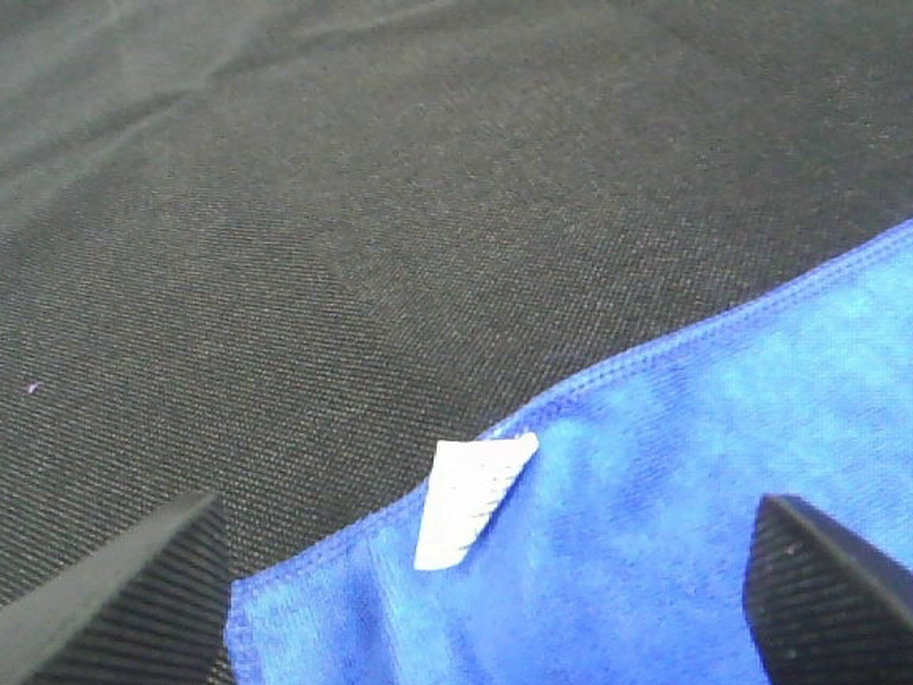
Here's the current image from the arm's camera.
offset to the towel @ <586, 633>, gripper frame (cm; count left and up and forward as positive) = [-2, -4, 3]
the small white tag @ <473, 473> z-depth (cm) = 18
